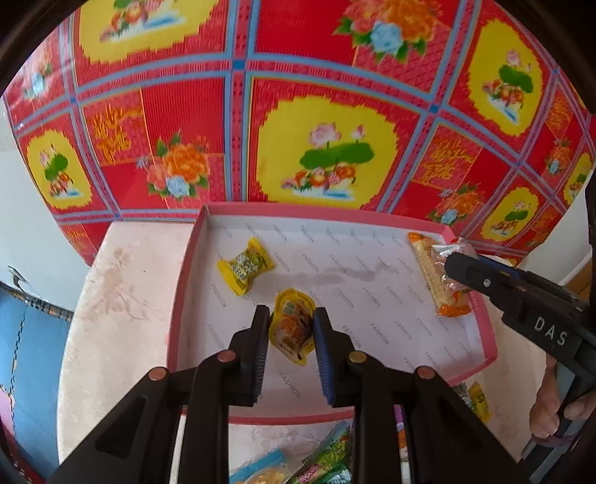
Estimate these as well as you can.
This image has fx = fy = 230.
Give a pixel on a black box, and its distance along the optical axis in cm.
This image doesn't seem to have a black box in it.

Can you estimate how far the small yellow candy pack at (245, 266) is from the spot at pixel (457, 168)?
The vector from the spot at pixel (457, 168) to the small yellow candy pack at (245, 266) has a length of 22.2 centimetres.

